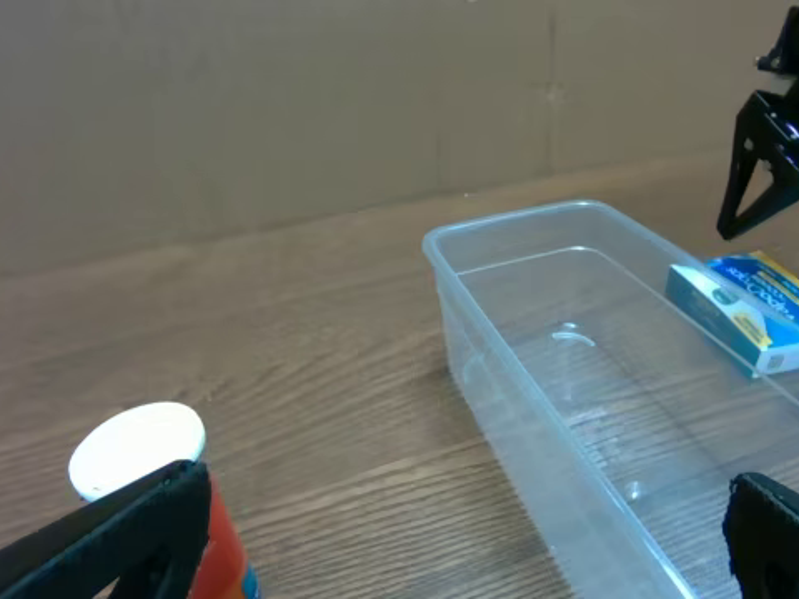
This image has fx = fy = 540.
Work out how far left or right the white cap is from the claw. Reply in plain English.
Maybe 3.5 in to the left.

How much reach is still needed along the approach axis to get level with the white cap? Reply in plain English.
2.0 in.

